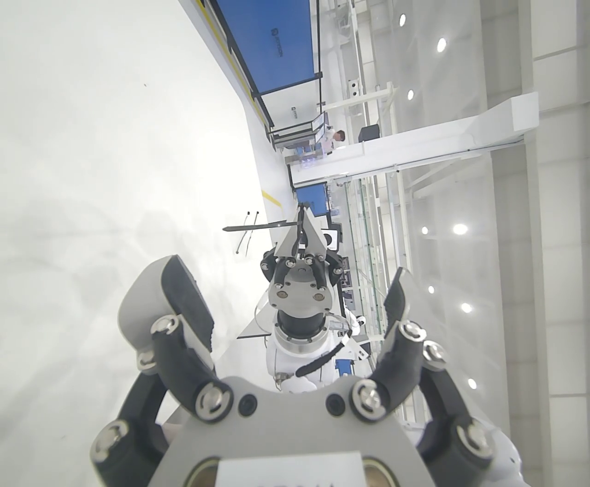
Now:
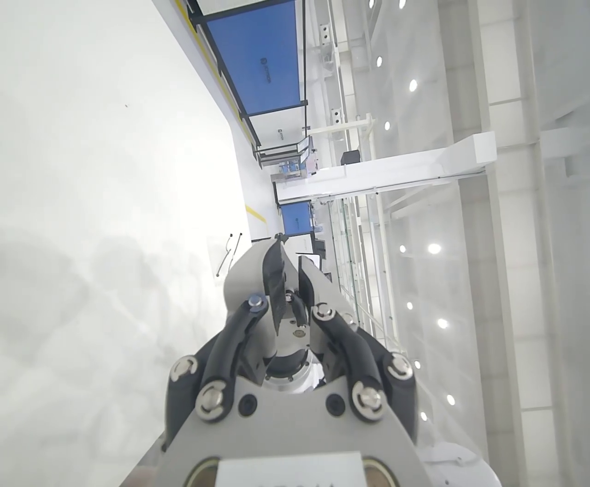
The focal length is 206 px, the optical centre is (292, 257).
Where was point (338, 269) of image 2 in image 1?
[355, 253]
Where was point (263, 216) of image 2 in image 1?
[279, 201]
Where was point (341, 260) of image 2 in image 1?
[358, 244]
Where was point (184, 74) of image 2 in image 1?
[196, 47]
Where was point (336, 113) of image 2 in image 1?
[354, 85]
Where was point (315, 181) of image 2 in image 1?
[331, 161]
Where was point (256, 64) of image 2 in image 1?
[267, 36]
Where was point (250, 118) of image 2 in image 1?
[263, 97]
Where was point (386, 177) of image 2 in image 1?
[409, 152]
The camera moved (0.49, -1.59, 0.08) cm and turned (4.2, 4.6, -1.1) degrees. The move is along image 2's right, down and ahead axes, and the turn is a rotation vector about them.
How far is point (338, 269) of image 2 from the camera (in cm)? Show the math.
Same point in image 1: (355, 253)
Lens distortion: small
Without the rotation = (355, 253) rotated by (-4.2, -4.6, 1.1) degrees = (337, 269)
Disparity in x = 337 − 338 = -1 px, too small to triangulate
Depth ≈ 562.2 cm
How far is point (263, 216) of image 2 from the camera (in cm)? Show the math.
Same point in image 1: (279, 201)
Lens distortion: small
Without the rotation = (279, 201) rotated by (-4.2, -4.6, 1.1) degrees = (264, 216)
Disparity in x = 264 − 263 = 1 px, too small to triangulate
Depth ≈ 335.5 cm
